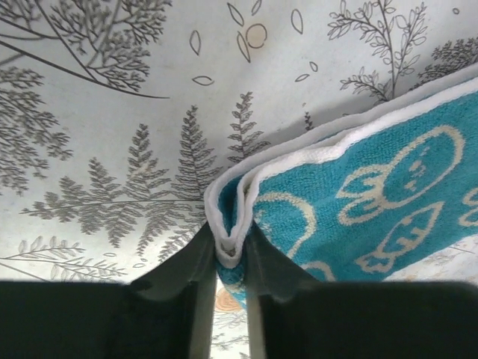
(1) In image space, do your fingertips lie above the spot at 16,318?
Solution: yes
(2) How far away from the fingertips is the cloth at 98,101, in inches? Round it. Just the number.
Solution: 3
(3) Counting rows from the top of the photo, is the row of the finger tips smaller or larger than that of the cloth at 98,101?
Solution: larger
